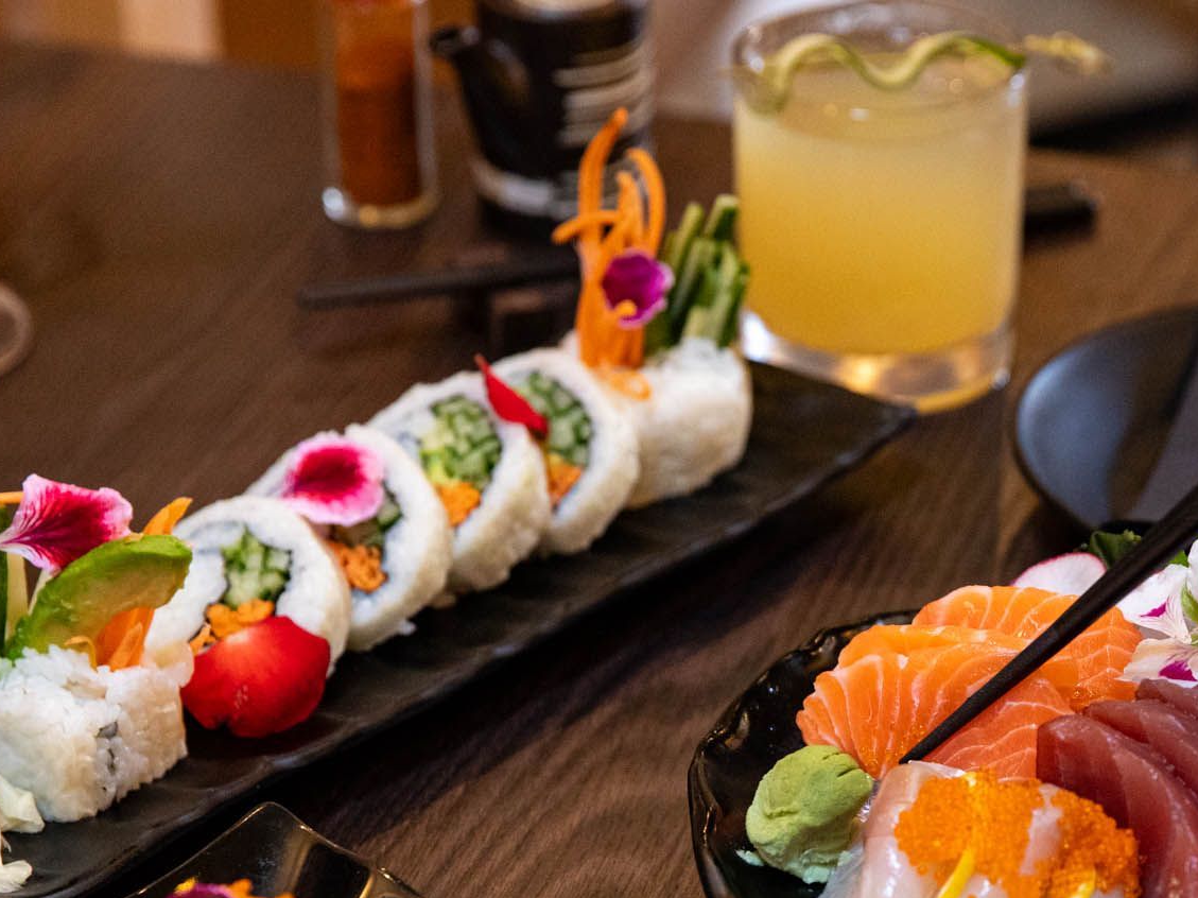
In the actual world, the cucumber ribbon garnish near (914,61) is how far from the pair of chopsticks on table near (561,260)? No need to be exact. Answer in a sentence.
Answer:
The direct distance between the cucumber ribbon garnish near (914,61) and the pair of chopsticks on table near (561,260) works out to 144 mm.
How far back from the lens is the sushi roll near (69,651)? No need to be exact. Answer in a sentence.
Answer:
Along the camera's viewing axis, the sushi roll near (69,651) is 723 mm out.
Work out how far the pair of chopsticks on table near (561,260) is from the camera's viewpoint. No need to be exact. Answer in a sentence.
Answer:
The pair of chopsticks on table near (561,260) appears at a camera distance of 966 mm.
